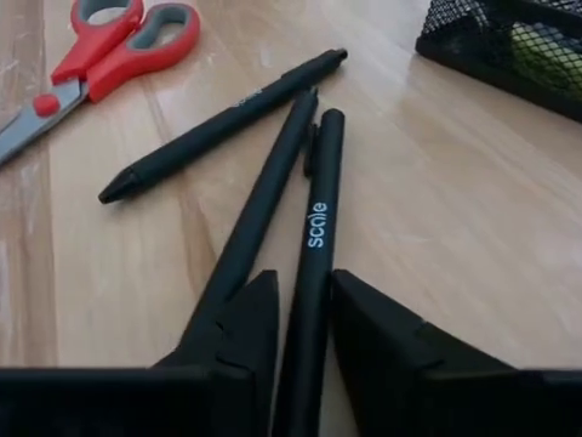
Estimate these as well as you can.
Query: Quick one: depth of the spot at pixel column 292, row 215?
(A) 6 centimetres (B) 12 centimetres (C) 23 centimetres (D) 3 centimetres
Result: (B)
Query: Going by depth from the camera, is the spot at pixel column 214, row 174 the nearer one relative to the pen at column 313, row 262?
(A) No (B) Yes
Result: (A)
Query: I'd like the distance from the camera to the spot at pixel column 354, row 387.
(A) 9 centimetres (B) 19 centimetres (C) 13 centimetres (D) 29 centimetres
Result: (A)
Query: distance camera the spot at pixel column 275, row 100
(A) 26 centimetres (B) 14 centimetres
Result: (B)
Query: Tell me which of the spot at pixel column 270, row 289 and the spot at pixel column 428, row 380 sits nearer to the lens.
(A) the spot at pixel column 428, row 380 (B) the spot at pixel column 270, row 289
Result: (A)
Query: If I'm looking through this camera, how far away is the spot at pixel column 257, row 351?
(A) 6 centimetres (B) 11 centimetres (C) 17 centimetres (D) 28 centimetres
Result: (A)
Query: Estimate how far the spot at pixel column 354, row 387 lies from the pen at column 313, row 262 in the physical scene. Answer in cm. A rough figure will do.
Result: 3 centimetres.
